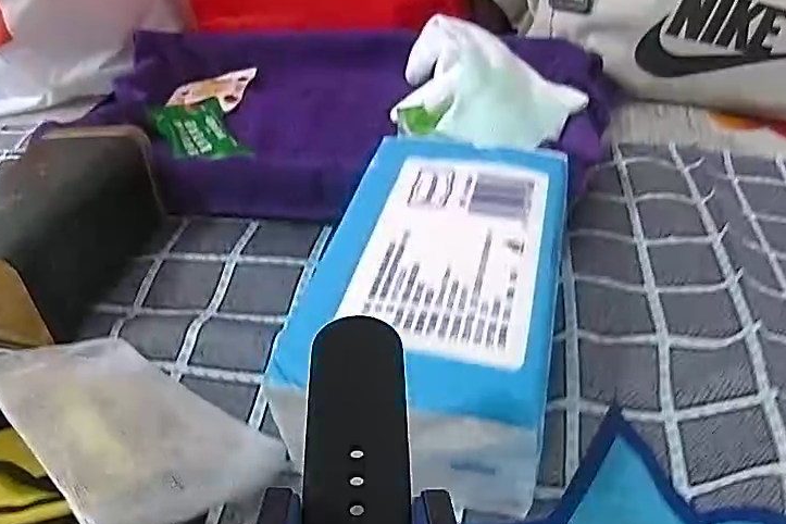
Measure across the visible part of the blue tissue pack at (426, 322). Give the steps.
Actual size ≈ 8.8 cm
Opposite edges: (293, 308), (552, 336)
Apparent size = √((552 − 293)² + (336 − 308)²) = 261 px
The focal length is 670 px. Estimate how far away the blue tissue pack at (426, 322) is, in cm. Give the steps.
Depth = focal length × actual size / apparent size = 670 × 8.8 / 261 = 22.6 cm
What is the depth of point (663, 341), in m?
0.28
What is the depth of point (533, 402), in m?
0.20
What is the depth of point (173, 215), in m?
0.38
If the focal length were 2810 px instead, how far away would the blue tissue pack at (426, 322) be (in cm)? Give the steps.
Depth = focal length × actual size / apparent size = 2810 × 8.8 / 261 = 94.7 cm
